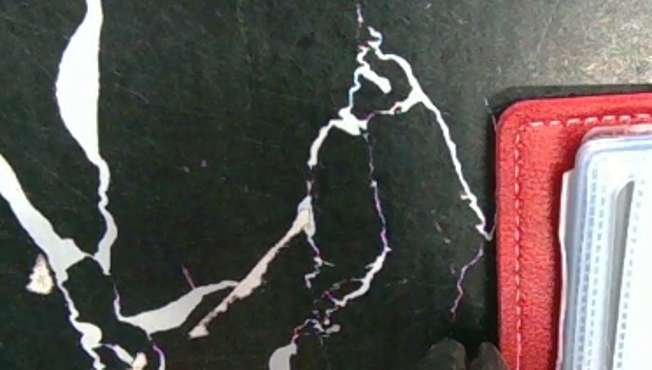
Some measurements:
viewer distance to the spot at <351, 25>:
0.121 m.
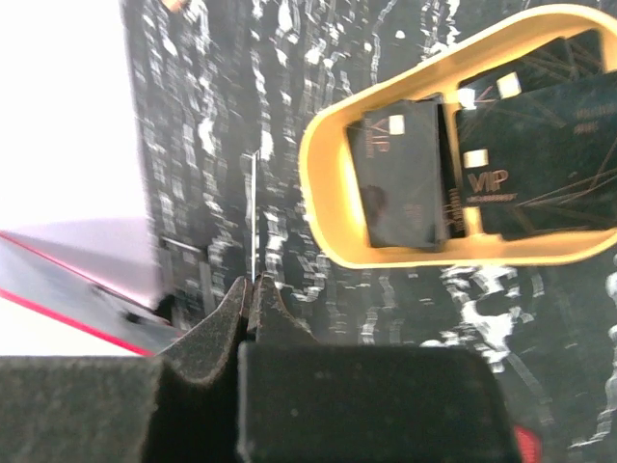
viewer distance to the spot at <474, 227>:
0.244 m.
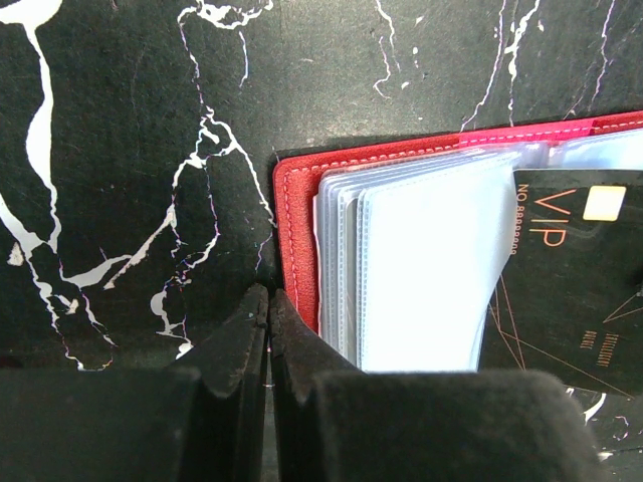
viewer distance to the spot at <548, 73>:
0.137 m.
